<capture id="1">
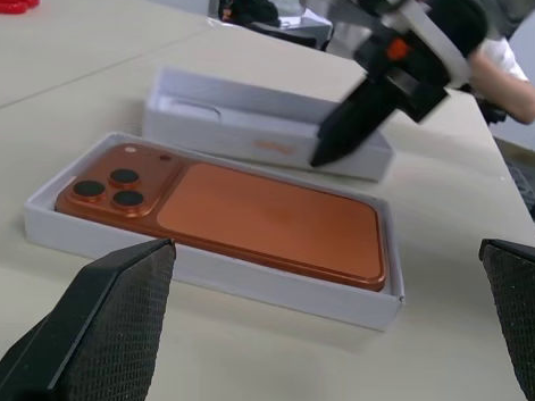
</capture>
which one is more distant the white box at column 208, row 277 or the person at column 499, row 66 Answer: The person
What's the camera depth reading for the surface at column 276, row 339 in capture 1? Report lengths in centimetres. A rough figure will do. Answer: About 19 cm
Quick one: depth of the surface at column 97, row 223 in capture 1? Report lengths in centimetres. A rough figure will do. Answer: About 20 cm
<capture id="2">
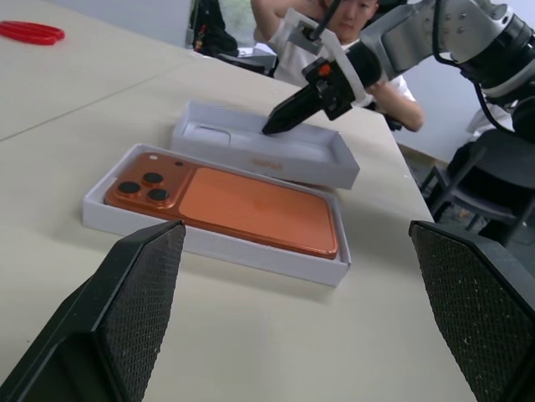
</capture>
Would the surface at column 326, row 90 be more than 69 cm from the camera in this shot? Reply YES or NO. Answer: NO
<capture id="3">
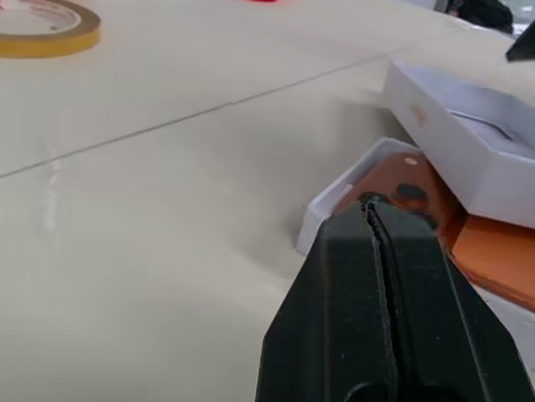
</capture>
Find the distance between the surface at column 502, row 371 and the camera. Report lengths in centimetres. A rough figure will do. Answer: About 6 cm
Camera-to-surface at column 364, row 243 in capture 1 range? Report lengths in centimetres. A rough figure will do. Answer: About 23 cm
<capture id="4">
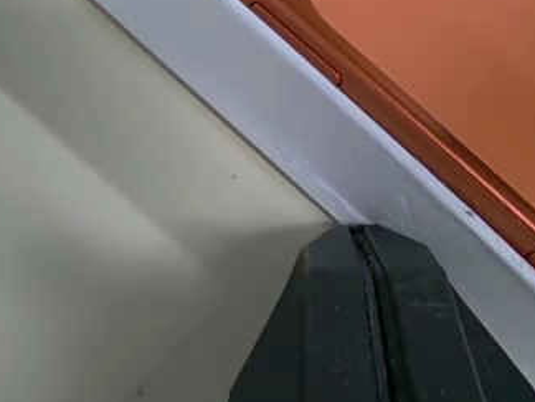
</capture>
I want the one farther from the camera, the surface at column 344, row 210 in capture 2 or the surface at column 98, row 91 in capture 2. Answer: The surface at column 98, row 91 in capture 2
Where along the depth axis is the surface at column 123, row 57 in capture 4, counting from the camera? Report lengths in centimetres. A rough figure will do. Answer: About 10 cm
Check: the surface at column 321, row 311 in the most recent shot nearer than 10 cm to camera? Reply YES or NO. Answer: YES
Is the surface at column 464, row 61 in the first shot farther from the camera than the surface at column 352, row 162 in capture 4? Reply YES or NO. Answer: YES
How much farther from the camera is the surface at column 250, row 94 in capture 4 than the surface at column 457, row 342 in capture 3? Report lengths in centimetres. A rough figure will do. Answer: 3 cm
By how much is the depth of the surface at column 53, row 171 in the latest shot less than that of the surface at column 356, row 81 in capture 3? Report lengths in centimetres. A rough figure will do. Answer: 30 cm
